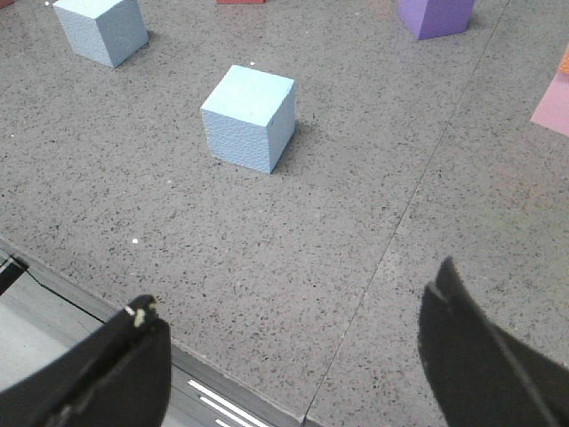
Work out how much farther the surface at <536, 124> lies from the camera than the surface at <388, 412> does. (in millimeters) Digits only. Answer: 147
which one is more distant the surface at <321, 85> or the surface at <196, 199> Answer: surface at <321, 85>
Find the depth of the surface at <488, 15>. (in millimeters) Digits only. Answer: 531
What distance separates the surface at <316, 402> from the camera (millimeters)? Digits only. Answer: 279
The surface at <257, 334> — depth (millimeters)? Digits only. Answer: 305
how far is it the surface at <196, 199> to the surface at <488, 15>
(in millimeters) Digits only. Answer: 421
